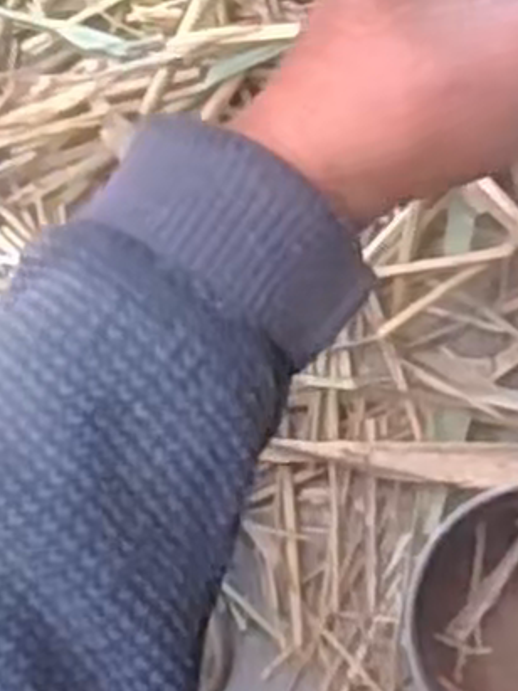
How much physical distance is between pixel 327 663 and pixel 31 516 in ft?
1.846

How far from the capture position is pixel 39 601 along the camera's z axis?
0.958ft

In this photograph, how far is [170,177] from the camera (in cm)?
30.2

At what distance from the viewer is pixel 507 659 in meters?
0.776

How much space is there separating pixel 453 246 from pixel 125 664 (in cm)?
52.3

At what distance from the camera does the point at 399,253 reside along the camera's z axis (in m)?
0.793

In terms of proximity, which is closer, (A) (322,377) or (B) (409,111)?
(B) (409,111)

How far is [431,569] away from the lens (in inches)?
30.41

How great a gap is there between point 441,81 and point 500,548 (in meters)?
0.539

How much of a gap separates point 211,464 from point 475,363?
1.752 feet

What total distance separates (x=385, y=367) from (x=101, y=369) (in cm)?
52.8

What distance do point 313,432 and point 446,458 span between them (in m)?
0.086

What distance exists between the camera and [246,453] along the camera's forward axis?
306mm

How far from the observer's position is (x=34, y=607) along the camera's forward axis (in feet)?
0.955

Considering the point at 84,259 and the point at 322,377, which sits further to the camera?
the point at 322,377

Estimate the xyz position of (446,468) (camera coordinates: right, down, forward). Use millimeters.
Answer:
(114, 74, 789)

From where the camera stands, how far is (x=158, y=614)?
0.971 feet

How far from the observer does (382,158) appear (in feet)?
0.975

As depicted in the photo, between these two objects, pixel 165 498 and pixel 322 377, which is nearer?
pixel 165 498

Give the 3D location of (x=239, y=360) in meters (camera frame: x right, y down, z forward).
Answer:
(-0.004, 0.003, 0.296)

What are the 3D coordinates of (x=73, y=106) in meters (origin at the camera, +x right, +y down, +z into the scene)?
(-0.112, -0.144, 0.794)
